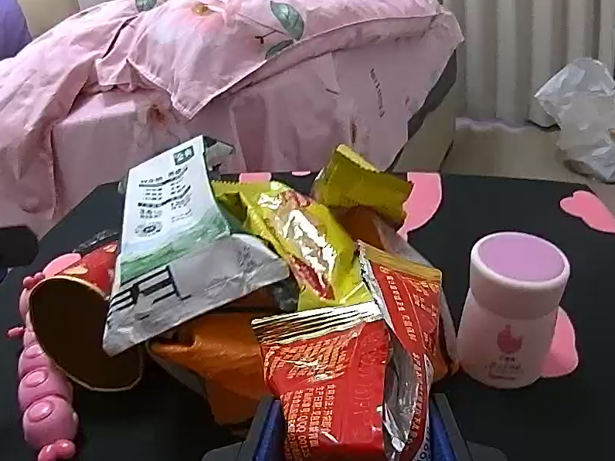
### How far is the pink-capped bottle located at [514, 313] from where the picture was taken?
(A) 10.1 cm
(B) 4.8 cm
(C) 21.3 cm
(C)

### How far is the red snack wrapper located at [344, 406] from where the picture was taken?
(A) 21.0 cm
(B) 6.2 cm
(C) 11.4 cm
(D) 3.4 cm
(C)

### Sanity check: how long is the pink-capped bottle located at [514, 313] really?
(A) 3.2 cm
(B) 2.0 cm
(C) 8.0 cm
(D) 5.1 cm
(C)

### What is the direct line distance between the red snack wrapper located at [344, 406] and the pink-capped bottle located at [514, 313]?
(A) 6.2 cm
(B) 12.6 cm
(B)

